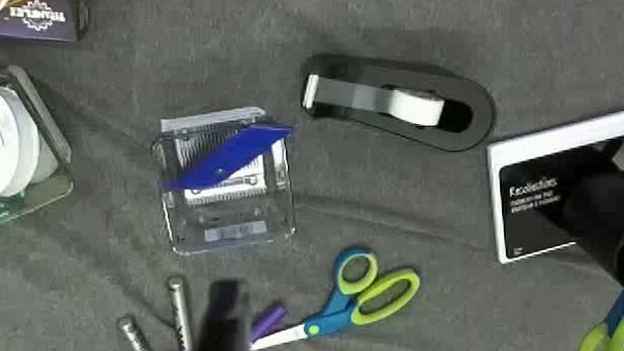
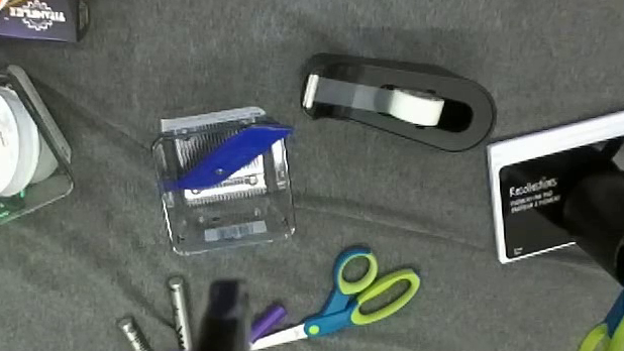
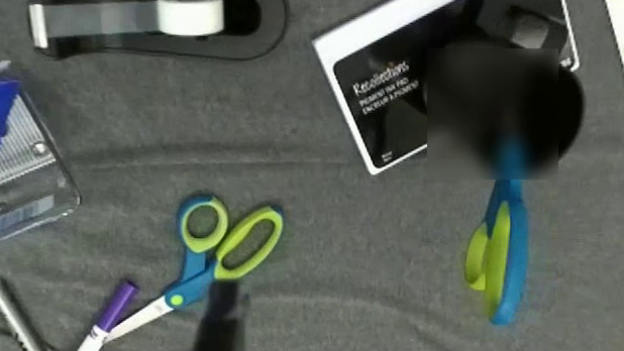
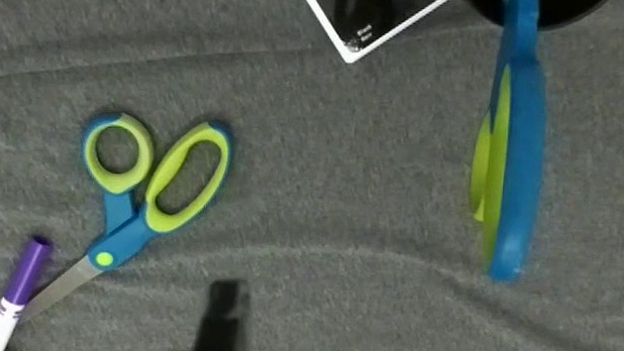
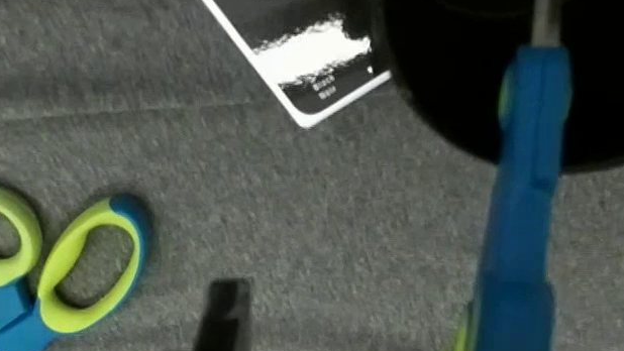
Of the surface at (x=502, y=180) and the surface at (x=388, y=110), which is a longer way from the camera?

The surface at (x=388, y=110).

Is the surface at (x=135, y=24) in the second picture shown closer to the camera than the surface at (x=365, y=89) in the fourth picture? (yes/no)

No.

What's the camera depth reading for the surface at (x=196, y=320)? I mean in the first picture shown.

713 millimeters.

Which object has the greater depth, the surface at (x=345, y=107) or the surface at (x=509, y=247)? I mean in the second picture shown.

The surface at (x=509, y=247).

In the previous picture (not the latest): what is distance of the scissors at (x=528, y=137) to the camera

282 millimeters.

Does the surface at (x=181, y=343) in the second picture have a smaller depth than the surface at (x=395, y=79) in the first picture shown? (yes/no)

No.

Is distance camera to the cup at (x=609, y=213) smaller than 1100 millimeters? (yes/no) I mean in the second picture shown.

Yes.

